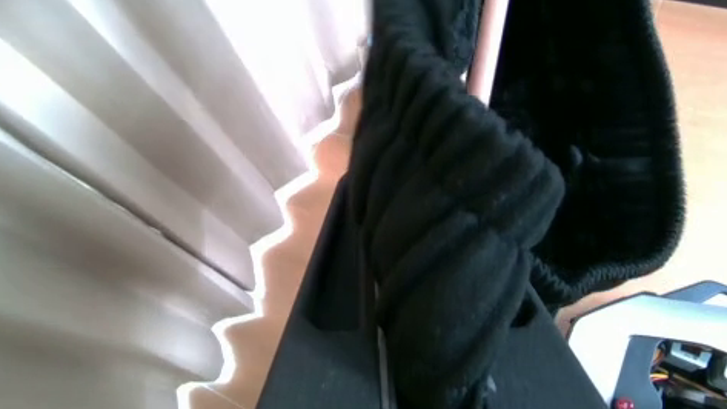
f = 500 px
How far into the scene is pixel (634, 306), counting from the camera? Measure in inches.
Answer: 38.5
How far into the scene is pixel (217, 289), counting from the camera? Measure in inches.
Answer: 48.3
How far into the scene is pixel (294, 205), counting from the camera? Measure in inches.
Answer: 57.6
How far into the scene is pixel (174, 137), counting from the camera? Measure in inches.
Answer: 37.3
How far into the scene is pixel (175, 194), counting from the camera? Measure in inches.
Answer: 39.8
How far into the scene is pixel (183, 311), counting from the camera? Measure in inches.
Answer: 46.0
